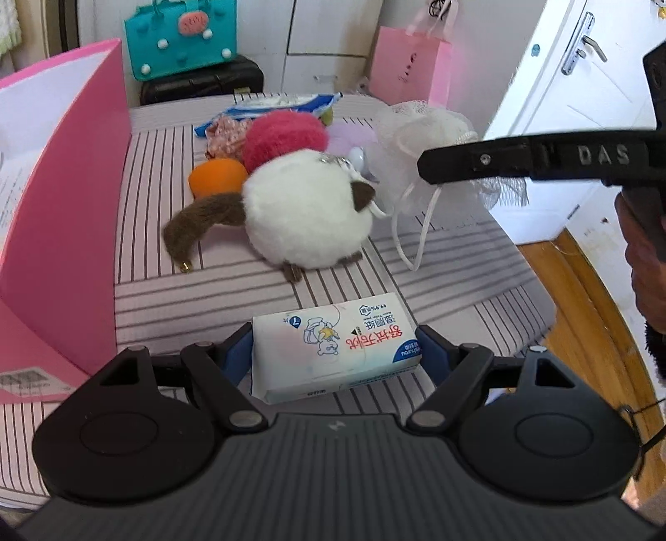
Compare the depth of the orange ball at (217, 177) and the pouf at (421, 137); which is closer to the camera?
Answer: Should be the pouf.
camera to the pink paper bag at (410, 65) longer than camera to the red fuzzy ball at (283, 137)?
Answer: yes
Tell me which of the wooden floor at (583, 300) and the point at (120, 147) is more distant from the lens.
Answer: I'd go with the wooden floor at (583, 300).
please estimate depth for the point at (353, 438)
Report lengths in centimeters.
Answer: The point at (353, 438) sits about 5.4 centimeters away.
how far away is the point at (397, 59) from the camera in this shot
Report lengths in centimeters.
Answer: Roughly 81.7 centimeters.
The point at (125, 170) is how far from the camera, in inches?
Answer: The depth is 9.1 inches.
